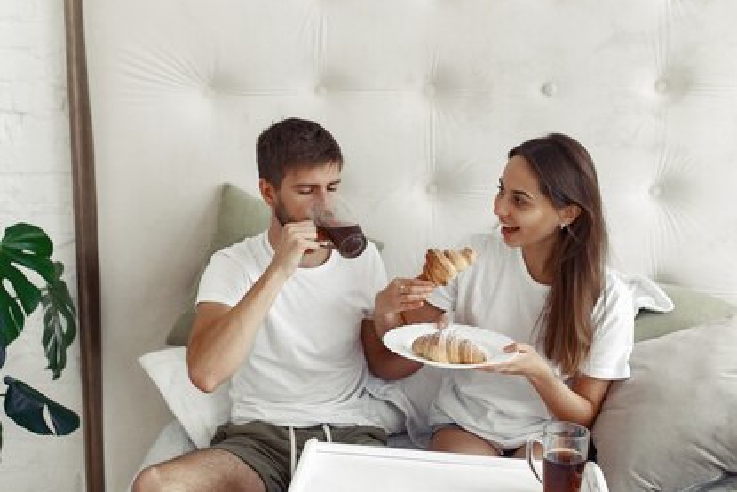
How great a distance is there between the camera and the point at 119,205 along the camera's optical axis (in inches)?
88.5

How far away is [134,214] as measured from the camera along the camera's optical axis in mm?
2250

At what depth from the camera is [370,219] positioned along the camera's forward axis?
220 centimetres

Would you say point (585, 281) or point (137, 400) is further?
point (137, 400)

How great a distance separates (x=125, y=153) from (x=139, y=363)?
1.58ft

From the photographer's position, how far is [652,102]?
2.13 meters

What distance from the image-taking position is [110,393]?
7.72 ft

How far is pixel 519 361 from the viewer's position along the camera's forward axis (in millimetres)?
1687

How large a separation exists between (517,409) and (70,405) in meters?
1.14

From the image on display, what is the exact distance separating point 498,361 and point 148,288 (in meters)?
0.96

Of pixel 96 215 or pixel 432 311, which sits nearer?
pixel 432 311

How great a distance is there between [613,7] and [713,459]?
3.08 ft

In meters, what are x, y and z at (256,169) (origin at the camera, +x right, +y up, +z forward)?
(-0.25, 0.17, 2.21)

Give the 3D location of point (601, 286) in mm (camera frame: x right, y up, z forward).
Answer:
(420, -74, 1833)

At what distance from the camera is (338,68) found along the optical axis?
2.16 meters

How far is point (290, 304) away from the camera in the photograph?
194 centimetres

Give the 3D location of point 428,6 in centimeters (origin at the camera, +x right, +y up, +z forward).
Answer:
(13, 51, 213)

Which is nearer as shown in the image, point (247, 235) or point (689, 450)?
point (689, 450)

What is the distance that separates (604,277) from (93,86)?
1172 millimetres

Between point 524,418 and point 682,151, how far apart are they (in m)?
0.69

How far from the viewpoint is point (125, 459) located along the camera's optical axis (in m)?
2.38
